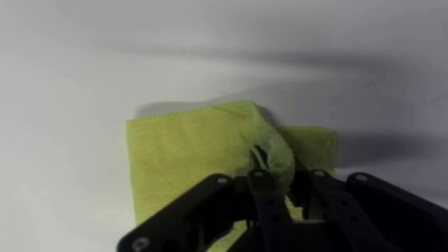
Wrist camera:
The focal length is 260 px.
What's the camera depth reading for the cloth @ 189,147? around 7.0 inches
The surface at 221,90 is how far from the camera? around 7.0 inches
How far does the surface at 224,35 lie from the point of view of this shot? around 6.8 inches
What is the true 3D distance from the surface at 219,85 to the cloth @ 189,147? around 1.9 inches
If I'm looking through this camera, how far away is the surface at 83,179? around 8.2 inches
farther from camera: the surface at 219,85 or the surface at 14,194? the surface at 14,194
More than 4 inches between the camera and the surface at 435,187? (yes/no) yes
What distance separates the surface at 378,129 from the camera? around 6.2 inches
